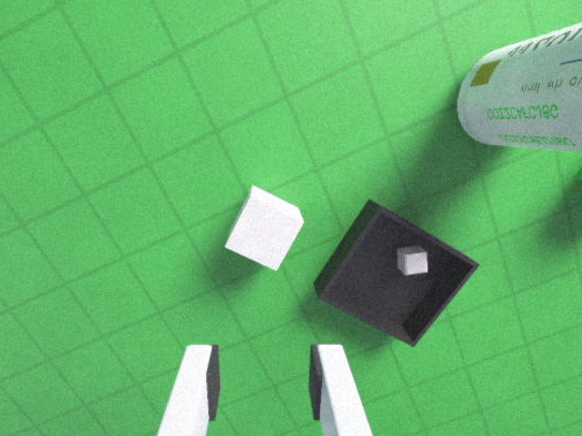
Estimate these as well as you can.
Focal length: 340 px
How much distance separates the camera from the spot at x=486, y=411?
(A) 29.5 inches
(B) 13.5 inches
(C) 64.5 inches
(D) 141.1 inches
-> (B) 13.5 inches
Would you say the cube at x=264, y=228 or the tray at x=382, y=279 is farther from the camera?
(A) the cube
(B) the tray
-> (B) the tray
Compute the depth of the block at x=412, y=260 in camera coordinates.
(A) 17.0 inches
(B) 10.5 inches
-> (B) 10.5 inches
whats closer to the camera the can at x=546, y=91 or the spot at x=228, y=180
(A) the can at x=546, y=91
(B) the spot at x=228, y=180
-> (A) the can at x=546, y=91
